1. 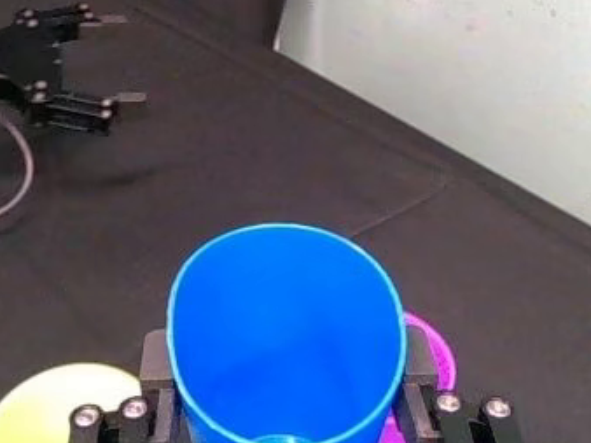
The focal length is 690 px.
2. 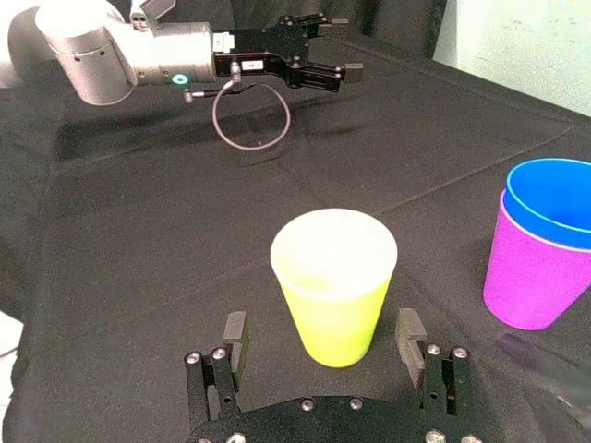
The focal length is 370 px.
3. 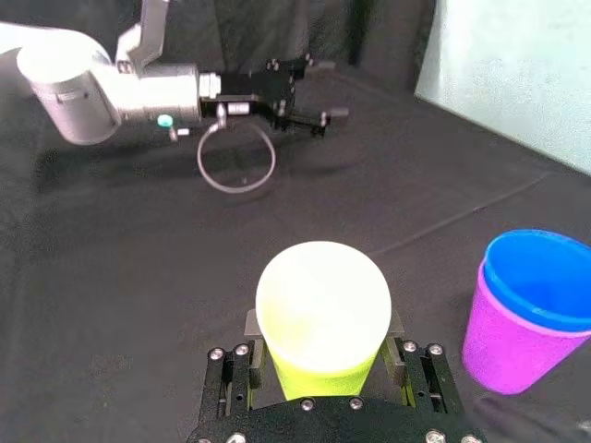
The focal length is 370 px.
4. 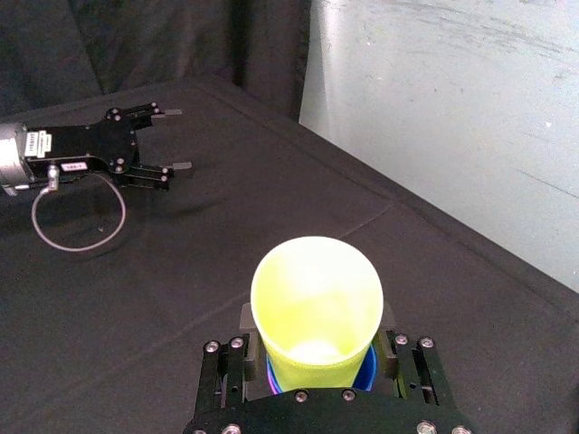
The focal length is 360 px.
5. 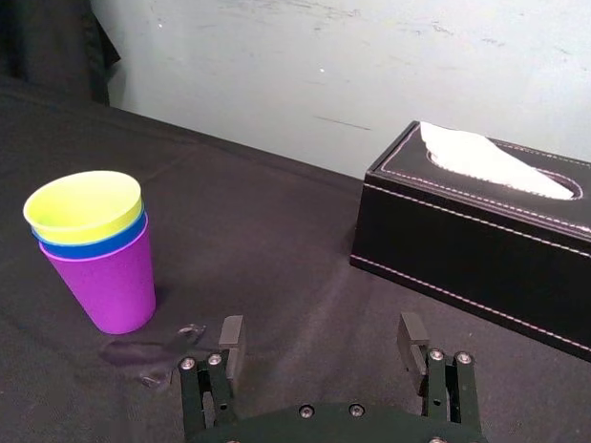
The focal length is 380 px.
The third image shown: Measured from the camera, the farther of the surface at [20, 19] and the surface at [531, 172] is the surface at [20, 19].
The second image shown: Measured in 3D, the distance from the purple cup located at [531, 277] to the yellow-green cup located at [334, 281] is eleven centimetres.
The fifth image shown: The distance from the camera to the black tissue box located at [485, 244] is twenty-six centimetres.
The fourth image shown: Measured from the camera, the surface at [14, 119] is sixty-four centimetres away.
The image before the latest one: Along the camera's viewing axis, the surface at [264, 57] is eighty-three centimetres out.
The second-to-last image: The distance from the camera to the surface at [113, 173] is thirty-four centimetres.
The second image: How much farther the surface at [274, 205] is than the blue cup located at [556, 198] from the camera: thirteen centimetres.
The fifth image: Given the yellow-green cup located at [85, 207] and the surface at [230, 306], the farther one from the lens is the surface at [230, 306].
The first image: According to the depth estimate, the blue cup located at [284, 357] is twenty-one centimetres from the camera.
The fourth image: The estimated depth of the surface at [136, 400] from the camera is twenty-eight centimetres.
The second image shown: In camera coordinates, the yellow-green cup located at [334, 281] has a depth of twenty-two centimetres.
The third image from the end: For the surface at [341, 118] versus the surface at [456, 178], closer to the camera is the surface at [341, 118].
